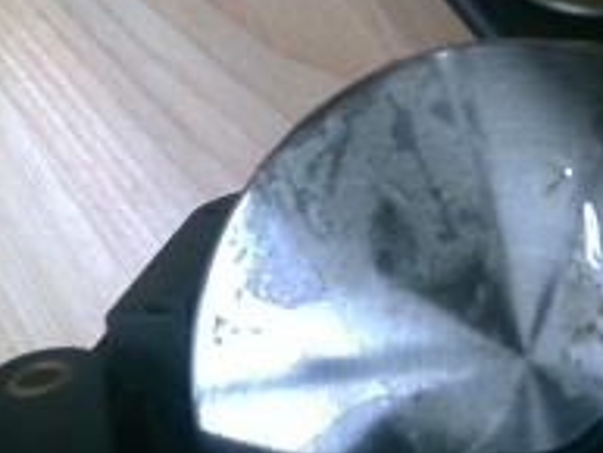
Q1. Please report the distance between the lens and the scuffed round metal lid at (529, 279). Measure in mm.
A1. about 66 millimeters

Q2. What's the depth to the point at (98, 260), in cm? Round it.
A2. about 21 centimeters

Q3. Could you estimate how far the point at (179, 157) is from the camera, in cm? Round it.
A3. about 21 centimeters

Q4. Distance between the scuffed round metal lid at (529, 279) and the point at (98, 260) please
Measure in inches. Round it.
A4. about 6 inches

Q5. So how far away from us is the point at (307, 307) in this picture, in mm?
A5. about 70 millimeters

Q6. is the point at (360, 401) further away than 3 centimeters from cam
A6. yes

